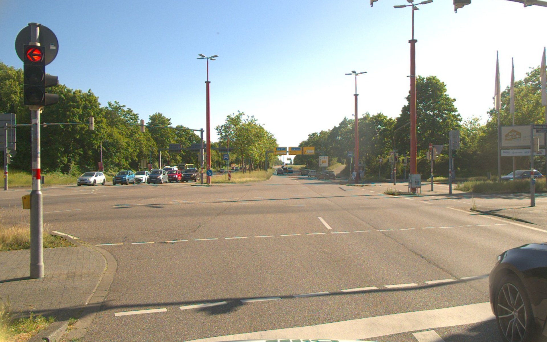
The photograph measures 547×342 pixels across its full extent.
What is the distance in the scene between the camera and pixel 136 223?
1317 cm

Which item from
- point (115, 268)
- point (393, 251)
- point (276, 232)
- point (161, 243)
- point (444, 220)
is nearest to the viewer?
point (115, 268)

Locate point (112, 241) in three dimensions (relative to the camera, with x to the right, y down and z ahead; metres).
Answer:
(-3.67, 1.55, 10.23)

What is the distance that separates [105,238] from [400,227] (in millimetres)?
7737

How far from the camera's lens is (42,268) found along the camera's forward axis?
6567 millimetres

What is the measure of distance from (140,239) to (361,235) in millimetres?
5187

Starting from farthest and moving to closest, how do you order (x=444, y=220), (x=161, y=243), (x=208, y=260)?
(x=444, y=220), (x=161, y=243), (x=208, y=260)

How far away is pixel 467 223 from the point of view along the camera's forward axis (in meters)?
13.8

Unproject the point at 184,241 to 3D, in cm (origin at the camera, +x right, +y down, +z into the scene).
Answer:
(-207, 155, 1020)

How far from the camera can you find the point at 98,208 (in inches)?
722

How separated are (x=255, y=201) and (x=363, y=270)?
585 inches

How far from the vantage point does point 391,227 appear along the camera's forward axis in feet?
42.0

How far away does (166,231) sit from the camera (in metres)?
11.8

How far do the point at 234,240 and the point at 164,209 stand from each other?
800 centimetres

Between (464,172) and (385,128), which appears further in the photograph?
(385,128)

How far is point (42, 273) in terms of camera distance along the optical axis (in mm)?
6567

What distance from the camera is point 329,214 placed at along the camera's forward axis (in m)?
16.2

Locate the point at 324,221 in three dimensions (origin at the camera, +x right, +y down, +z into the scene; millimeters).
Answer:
(1423, 1546, 14016)

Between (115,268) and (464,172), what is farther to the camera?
(464,172)

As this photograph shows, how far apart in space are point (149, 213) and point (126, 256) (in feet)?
26.6

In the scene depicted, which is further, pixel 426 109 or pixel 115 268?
pixel 426 109

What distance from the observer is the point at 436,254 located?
8564mm

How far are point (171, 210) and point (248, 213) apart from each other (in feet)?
10.6
